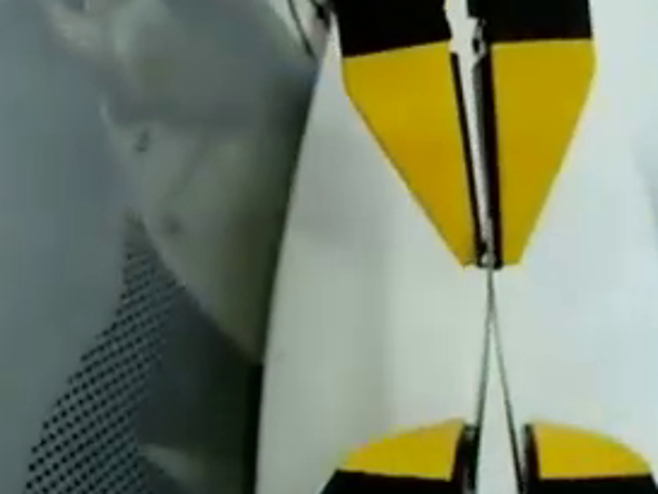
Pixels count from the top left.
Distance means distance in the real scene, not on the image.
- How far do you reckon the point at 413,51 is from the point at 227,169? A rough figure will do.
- ~14 centimeters
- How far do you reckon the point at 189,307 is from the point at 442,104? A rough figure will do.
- ~14 centimeters
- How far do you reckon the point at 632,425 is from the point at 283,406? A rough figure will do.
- ~12 centimeters
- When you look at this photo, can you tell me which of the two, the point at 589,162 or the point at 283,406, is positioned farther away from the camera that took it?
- The point at 589,162
